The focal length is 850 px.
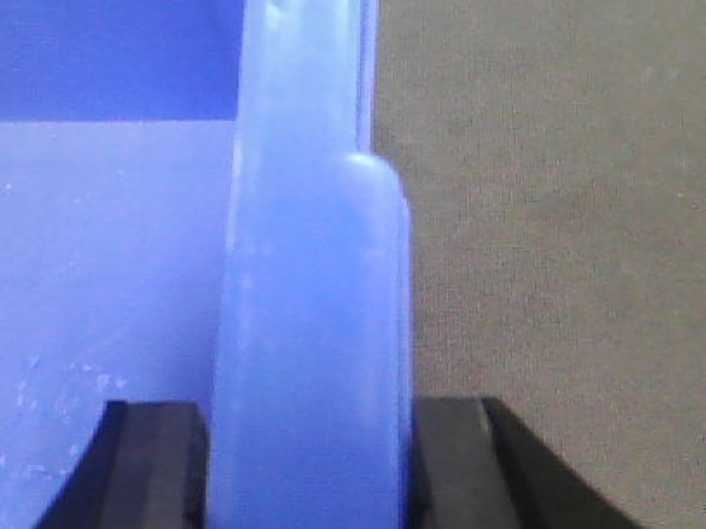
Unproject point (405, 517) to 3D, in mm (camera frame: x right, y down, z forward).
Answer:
(6, 29, 99)

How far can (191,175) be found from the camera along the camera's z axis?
0.997ft

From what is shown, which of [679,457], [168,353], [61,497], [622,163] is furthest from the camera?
[622,163]

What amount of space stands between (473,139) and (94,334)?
0.343 meters

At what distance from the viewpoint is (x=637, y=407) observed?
46.1 centimetres

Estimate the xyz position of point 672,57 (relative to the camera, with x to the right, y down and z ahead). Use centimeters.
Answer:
(22.2, -14.6, 61.3)

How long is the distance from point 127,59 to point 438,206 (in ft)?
0.920

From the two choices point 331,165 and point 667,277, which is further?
point 667,277

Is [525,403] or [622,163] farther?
[622,163]

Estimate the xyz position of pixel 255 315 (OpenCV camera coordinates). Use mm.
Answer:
(-12, 6, 101)

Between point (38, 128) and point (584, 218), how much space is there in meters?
0.336

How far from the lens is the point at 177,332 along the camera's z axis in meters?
0.284

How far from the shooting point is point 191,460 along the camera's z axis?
0.099m

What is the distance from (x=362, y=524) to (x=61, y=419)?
0.199 metres

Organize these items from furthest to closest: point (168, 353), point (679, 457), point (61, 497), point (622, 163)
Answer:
point (622, 163)
point (679, 457)
point (168, 353)
point (61, 497)

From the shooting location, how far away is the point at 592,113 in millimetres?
581

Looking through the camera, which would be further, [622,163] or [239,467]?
[622,163]

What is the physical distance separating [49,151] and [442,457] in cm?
24.8

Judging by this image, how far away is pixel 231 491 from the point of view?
3.78 inches

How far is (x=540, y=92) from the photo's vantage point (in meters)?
0.592

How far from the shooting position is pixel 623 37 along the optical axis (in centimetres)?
62.6

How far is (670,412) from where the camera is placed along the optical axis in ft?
1.510

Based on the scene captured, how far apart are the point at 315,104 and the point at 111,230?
204 mm
